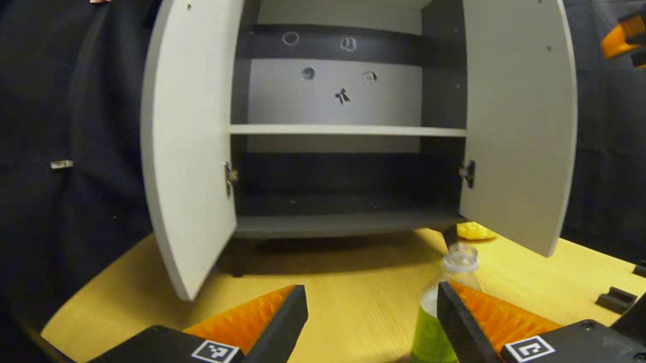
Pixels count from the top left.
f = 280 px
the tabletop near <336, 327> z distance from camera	0.390m.
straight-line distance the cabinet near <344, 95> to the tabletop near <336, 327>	0.633m.
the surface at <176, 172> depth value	0.253m.
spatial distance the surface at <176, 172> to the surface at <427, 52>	0.726m.
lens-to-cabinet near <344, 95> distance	0.720m.
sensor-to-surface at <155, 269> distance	0.530m.
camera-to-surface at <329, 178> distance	0.774m.
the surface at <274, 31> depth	0.655m.
